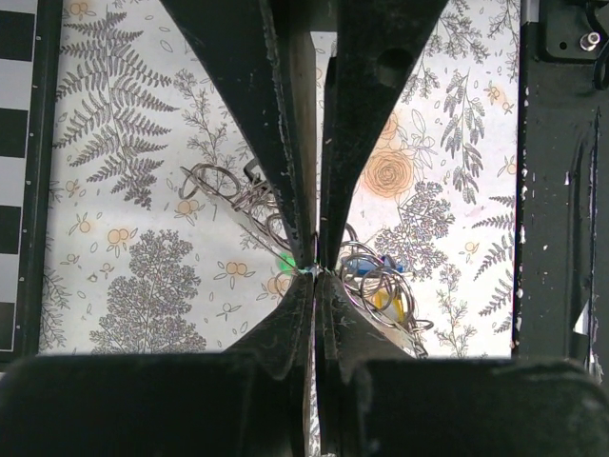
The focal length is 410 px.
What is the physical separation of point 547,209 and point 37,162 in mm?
400

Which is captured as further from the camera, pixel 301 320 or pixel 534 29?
pixel 534 29

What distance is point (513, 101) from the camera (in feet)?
1.078

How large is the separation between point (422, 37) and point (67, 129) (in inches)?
13.15

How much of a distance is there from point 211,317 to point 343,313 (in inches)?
9.81

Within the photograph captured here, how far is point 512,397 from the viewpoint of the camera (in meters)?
0.030

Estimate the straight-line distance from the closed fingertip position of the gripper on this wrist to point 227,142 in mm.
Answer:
212

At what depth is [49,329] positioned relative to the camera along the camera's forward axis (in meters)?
0.330

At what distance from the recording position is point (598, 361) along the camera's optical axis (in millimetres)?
323

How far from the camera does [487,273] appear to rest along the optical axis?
32.8cm

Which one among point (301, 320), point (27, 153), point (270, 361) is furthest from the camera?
point (27, 153)

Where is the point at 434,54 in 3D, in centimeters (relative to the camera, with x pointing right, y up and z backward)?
(10.6, 14.2, -32.9)

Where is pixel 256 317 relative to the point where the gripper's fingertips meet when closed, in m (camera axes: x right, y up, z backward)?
(-0.044, -0.051, -0.181)

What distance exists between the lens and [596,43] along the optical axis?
0.314 metres

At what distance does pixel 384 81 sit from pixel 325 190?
0.035 metres

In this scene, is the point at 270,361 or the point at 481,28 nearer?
the point at 270,361

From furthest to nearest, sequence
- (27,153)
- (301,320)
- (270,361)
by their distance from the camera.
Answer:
(27,153)
(301,320)
(270,361)

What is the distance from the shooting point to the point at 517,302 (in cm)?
32.8

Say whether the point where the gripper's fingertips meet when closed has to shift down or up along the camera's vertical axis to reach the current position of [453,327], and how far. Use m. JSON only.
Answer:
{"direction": "down", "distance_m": 0.061}

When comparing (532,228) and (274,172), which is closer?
(274,172)

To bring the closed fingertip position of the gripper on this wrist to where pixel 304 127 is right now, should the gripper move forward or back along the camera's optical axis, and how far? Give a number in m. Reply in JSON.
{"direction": "back", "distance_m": 0.045}

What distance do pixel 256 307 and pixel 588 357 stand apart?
0.912 ft

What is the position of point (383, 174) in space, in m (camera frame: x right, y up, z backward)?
(0.064, 0.043, -0.329)

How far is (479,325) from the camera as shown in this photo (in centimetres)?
32.8

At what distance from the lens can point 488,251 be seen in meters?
0.328

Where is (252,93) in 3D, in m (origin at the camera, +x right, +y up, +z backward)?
(-0.011, 0.028, -0.088)

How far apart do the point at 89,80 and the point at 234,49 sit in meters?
0.307
